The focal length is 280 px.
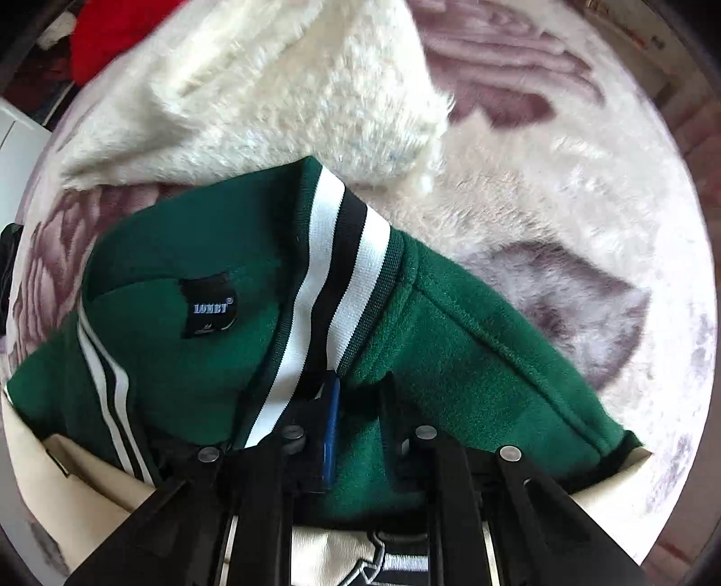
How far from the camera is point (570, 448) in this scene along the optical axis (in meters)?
0.092

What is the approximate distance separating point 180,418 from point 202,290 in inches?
2.66

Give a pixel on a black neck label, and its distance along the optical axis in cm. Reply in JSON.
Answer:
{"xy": [209, 309], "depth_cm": 11.8}

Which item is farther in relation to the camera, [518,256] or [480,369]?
[518,256]

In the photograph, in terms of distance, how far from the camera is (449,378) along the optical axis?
9.9 cm

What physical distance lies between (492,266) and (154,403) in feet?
0.657

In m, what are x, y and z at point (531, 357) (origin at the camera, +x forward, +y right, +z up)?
(0.096, 0.070, -0.023)

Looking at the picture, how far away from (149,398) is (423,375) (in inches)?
5.66

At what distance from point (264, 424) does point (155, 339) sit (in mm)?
74

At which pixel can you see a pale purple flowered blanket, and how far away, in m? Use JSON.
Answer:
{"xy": [563, 189], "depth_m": 0.137}

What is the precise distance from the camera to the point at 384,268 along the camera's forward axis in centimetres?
10.1

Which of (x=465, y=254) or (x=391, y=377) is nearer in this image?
(x=391, y=377)

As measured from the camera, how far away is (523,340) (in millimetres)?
97

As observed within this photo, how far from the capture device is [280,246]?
0.117 meters

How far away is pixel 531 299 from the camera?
0.132 m

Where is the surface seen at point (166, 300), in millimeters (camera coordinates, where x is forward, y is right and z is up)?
(117, -97, 1)

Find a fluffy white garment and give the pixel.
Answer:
(270, 90)

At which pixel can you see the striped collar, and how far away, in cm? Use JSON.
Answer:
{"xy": [333, 280], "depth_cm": 10.7}

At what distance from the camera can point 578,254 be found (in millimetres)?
133

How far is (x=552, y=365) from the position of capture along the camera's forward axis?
97 millimetres
